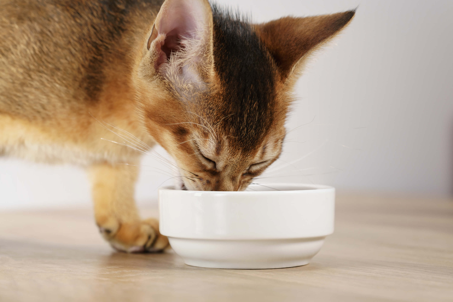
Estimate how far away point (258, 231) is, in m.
0.61
